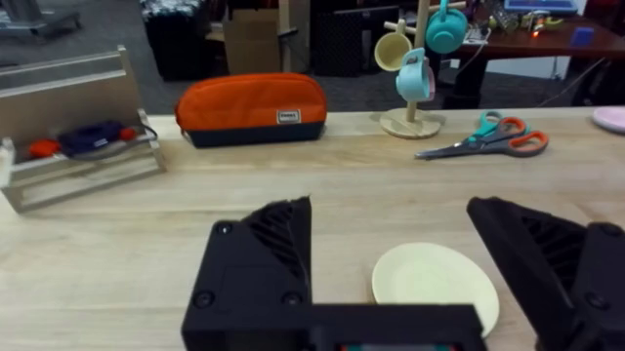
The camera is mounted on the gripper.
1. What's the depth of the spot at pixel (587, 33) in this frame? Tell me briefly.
Depth: 51.2 inches.
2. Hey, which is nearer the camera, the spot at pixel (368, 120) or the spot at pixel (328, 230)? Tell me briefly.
The spot at pixel (328, 230).
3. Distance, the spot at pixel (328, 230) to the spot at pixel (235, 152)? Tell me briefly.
Roughly 8.7 inches in a straight line.
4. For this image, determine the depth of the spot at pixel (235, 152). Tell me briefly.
Depth: 21.9 inches.
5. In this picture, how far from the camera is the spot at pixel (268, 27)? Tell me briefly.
The camera is 111.0 inches from the spot at pixel (268, 27).
